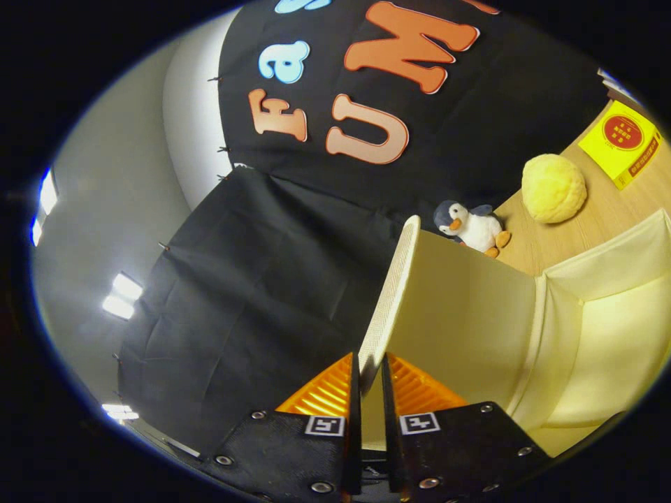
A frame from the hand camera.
Question: What's the distance from my viewpoint to the spot at pixel (516,173)?
Answer: ~55.4 cm

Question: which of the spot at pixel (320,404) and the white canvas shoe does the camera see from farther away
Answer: not found

Question: how far away is the spot at pixel (507,254) from the camera in this shot
Answer: ~50.2 cm

